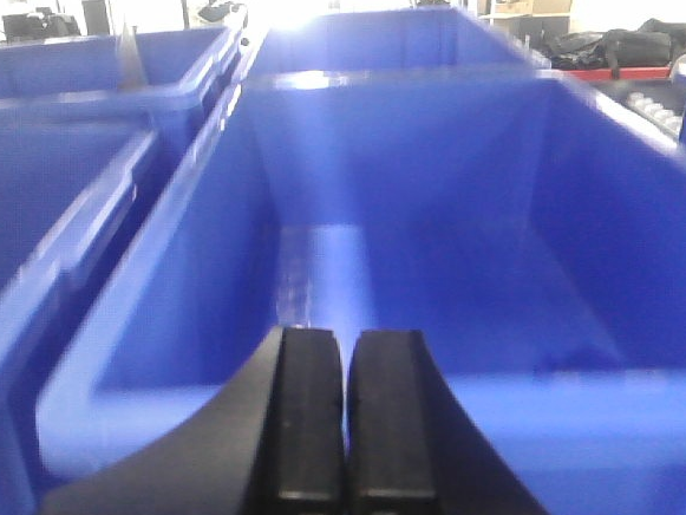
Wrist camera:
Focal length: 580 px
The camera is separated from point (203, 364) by 14.9 inches.
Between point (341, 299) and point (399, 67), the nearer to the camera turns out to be point (341, 299).
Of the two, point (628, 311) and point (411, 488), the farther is point (628, 311).
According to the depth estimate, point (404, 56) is 40.2 inches from the camera.
